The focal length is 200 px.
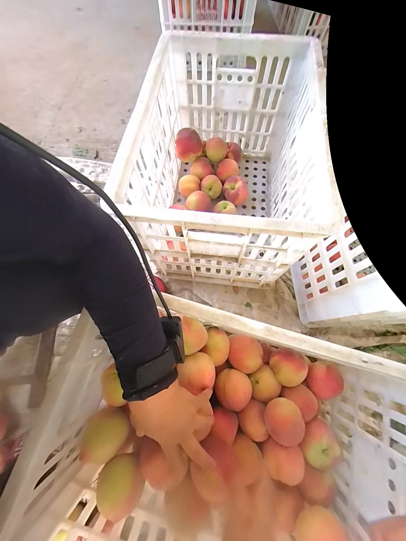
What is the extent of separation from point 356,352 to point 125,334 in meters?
0.295

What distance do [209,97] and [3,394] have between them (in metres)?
0.957

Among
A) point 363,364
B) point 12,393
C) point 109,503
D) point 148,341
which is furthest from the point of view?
point 12,393

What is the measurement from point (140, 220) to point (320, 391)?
477 millimetres

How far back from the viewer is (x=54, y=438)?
0.876 feet

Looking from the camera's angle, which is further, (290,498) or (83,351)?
(290,498)

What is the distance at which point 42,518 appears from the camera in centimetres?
27.6

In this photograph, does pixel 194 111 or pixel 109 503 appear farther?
pixel 194 111

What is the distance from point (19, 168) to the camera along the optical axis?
0.131 metres

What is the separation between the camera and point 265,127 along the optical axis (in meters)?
0.632

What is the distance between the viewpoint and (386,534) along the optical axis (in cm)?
20.3

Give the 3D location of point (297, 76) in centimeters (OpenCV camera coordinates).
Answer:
(23.6, -48.4, 50.3)

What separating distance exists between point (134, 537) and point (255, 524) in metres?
0.198

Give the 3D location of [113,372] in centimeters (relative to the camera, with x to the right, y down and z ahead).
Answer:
(-15.3, 17.4, 34.4)

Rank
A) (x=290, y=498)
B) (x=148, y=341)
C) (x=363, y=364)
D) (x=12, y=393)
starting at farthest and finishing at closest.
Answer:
(x=12, y=393)
(x=290, y=498)
(x=363, y=364)
(x=148, y=341)

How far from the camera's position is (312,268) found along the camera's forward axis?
502mm

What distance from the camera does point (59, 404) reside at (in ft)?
0.823

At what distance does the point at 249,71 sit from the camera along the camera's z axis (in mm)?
519

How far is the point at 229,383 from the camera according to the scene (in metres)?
0.398

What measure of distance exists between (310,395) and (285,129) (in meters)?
0.671

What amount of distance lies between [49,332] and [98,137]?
0.737 meters

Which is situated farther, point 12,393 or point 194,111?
point 194,111

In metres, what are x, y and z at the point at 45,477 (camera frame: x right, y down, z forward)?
(-0.210, 0.275, 0.268)
